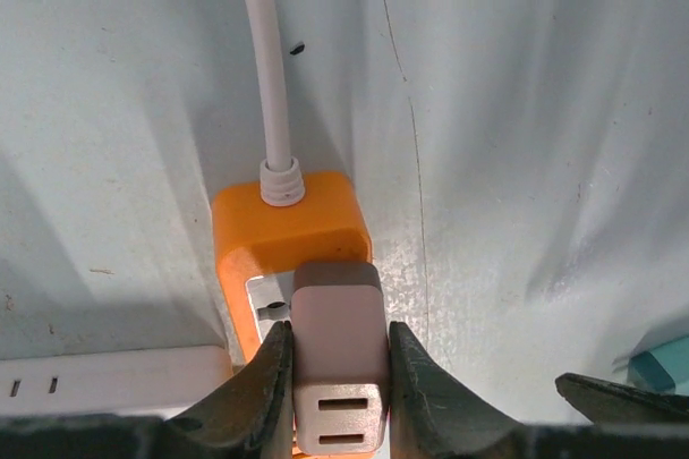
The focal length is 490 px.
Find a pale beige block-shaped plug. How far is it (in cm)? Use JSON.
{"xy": [339, 325], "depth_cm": 12.7}
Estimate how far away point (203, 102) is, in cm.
14.1
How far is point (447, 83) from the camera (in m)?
0.153
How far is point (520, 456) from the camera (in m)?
0.042
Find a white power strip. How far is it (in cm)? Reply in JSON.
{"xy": [152, 380], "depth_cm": 19.3}
